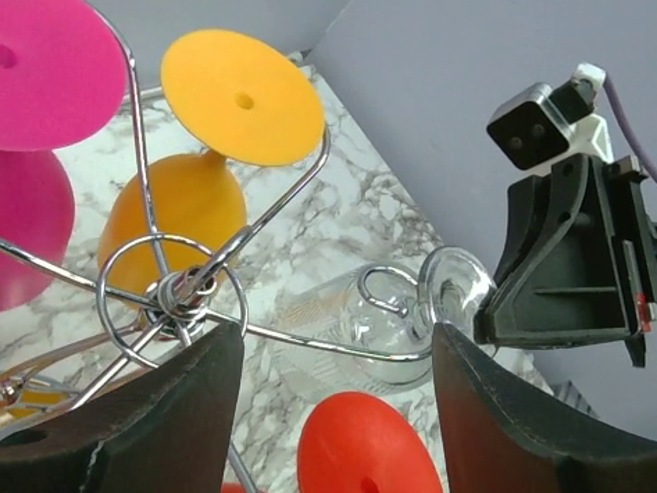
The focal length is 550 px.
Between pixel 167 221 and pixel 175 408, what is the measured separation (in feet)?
0.745

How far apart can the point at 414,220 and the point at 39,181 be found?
2.329 ft

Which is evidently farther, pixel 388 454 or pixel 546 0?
pixel 546 0

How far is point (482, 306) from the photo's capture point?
25.2 cm

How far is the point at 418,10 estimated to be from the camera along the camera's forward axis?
840mm

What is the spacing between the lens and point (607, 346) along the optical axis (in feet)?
2.922

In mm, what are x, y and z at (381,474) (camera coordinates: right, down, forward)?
(20, 85, 200)

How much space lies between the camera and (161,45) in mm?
638

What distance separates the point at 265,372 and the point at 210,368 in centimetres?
49.3

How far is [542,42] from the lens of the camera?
2.488 ft

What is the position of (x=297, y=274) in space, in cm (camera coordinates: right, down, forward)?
(-3.8, 3.6, 69.2)

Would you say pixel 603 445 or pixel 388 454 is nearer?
pixel 603 445

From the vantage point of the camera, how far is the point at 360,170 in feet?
2.889

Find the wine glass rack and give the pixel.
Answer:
(178, 290)

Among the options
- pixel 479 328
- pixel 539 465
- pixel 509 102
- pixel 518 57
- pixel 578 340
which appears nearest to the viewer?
pixel 539 465

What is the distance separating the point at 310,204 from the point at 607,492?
28.63 inches

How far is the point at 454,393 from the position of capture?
4.38 inches

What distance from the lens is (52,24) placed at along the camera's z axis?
200mm
